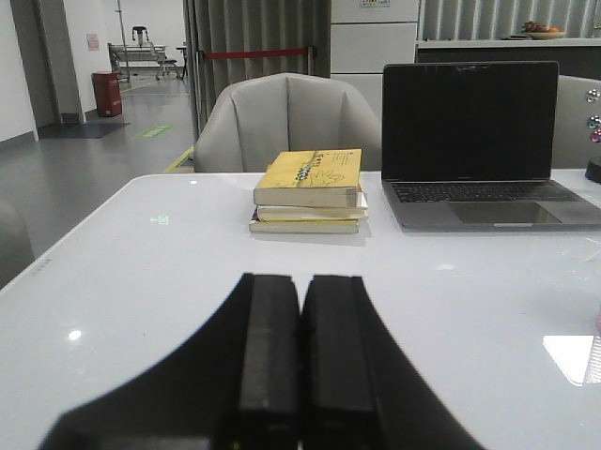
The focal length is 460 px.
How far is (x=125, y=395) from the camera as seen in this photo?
0.227ft

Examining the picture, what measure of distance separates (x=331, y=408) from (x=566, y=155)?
120.8 centimetres

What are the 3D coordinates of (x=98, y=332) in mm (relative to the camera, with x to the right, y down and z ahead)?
(-193, 122, 440)

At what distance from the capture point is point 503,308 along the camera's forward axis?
0.47 metres

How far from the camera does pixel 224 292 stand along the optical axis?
50.3cm

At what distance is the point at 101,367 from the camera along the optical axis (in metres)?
0.40

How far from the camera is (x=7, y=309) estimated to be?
18.83 inches

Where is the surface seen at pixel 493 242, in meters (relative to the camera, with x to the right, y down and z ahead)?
(0.252, 0.050, 0.609)

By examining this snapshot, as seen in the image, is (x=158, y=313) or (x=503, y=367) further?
(x=158, y=313)

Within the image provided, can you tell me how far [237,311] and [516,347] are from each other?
384 mm

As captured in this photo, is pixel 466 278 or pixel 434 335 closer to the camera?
pixel 434 335

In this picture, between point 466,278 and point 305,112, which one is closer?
point 466,278

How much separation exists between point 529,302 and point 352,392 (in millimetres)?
465

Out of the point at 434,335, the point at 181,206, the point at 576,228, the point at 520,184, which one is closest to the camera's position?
the point at 434,335

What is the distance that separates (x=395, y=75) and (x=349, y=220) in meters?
0.31

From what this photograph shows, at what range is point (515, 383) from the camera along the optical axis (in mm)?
367

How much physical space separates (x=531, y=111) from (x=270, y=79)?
25.66 inches

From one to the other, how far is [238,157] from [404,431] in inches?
43.89

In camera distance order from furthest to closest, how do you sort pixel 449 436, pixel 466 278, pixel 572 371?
pixel 466 278
pixel 572 371
pixel 449 436

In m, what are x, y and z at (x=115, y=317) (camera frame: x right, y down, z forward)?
(-0.186, 0.113, 0.463)

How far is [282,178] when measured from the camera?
2.234 ft

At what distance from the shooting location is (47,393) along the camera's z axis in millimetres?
366

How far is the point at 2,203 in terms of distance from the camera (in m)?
0.75
